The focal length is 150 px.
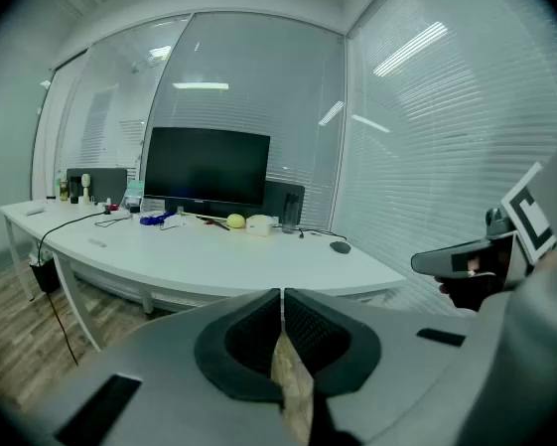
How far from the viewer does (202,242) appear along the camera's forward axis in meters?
0.471

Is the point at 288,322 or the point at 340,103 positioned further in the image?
the point at 340,103

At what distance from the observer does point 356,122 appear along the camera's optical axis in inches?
29.35

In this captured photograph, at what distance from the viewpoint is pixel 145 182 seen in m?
0.578

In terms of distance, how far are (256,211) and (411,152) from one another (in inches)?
30.24

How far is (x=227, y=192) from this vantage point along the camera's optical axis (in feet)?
2.205

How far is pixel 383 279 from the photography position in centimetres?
36.2

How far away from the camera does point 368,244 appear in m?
0.641

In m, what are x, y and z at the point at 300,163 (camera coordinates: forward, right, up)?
(0.860, 0.132, 0.360)

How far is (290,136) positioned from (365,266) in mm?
791

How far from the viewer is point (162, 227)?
52.6 cm

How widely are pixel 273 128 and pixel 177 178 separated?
593mm

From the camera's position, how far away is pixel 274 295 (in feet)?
0.315

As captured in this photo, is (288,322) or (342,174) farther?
(342,174)

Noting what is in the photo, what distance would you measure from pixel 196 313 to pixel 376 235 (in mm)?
721

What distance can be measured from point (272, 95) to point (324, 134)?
0.404 metres

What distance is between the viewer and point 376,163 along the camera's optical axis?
0.612m

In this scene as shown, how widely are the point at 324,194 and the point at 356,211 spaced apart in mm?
249

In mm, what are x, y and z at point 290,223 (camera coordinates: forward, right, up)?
(725, 58, -5)

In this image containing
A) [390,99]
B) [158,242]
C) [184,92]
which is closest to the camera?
[158,242]

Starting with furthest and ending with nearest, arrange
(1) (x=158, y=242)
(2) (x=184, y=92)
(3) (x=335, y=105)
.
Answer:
(3) (x=335, y=105) → (2) (x=184, y=92) → (1) (x=158, y=242)

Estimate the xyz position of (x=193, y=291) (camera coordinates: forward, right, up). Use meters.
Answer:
(0.267, -0.173, -0.140)

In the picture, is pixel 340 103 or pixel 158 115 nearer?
pixel 158 115
